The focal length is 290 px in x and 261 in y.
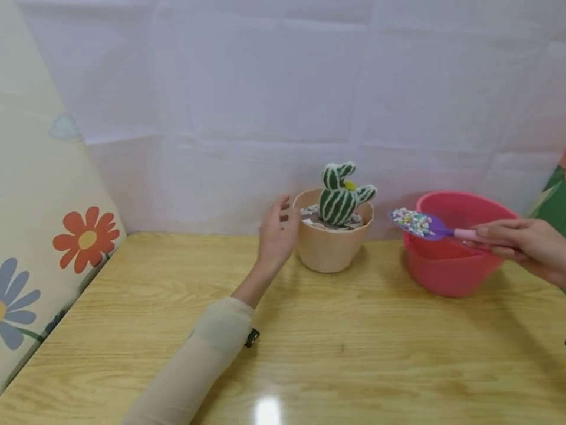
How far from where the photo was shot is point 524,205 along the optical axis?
67.1cm

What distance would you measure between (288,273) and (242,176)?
25.7cm

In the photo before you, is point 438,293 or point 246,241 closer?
point 438,293

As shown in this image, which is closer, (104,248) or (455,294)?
(455,294)

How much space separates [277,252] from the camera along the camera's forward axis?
1.574 feet

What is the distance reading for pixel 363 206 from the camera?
0.646m

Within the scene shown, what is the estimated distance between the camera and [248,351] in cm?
48.4

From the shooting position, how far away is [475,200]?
1.860ft

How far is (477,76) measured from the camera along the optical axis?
493 millimetres

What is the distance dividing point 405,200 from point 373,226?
0.103 meters

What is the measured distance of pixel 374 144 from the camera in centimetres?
58.8

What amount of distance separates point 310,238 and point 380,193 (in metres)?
0.228

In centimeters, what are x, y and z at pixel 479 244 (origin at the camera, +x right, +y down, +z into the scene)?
(32.4, 5.8, 44.4)

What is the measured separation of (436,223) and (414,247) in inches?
4.04

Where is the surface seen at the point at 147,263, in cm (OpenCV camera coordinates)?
(-29.3, 12.3, 65.8)

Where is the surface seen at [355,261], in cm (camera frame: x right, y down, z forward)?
(17.3, 12.8, 66.8)

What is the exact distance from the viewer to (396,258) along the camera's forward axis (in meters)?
0.681

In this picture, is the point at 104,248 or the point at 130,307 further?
the point at 104,248

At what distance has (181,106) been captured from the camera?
1.849 feet

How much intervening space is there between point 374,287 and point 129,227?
586 mm

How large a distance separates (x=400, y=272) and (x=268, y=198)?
0.359m
